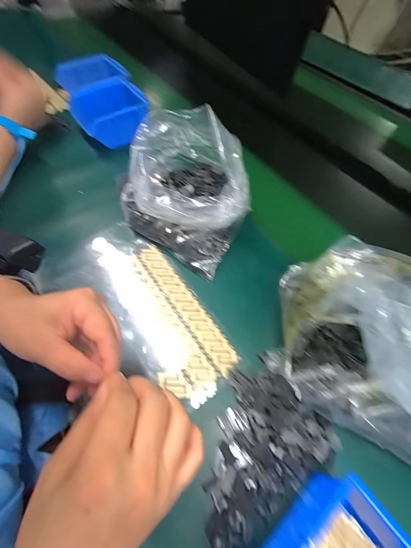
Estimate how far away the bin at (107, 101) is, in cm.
52.1
